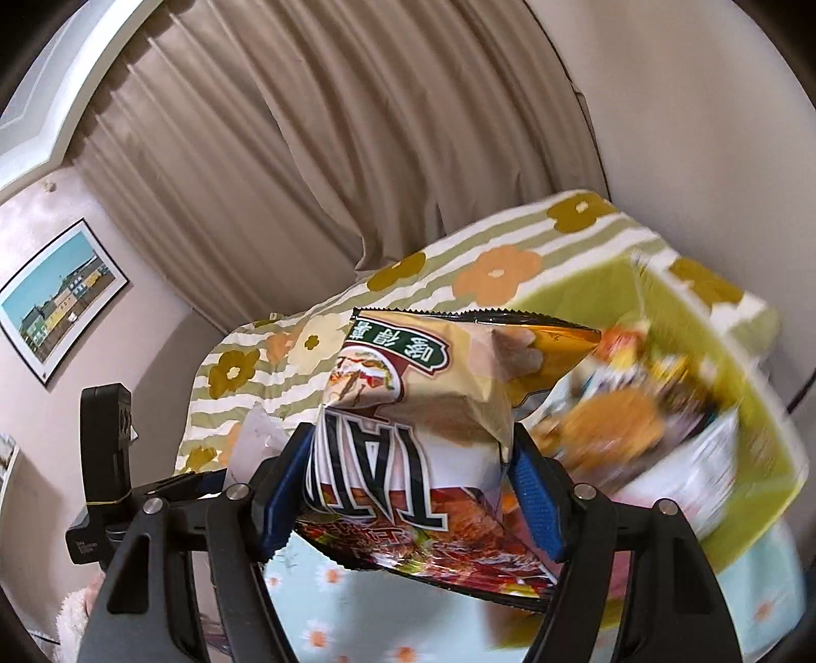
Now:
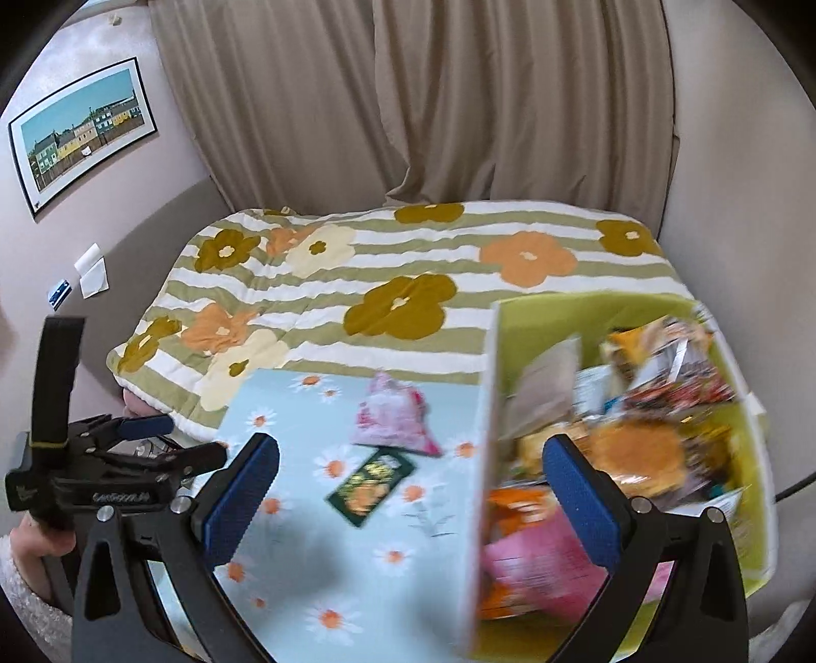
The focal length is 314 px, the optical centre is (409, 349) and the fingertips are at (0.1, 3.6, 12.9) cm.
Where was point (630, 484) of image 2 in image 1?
[608, 451]
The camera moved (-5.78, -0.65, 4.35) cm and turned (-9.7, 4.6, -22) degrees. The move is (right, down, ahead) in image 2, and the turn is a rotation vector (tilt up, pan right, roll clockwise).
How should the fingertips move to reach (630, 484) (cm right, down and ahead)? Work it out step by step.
Match in image 1: (608, 451)
Lens distortion: too large to triangulate
Depth ≈ 16.0 cm
Right of the camera ≈ 15.1 cm
Down from the camera ≈ 9.3 cm
From the fingertips = (right, down, depth) - fingertips = (15.1, 9.3, 16.0) - (0.1, 3.6, 12.9) = (15.0, 5.7, 3.1) cm
Between the fingers? no
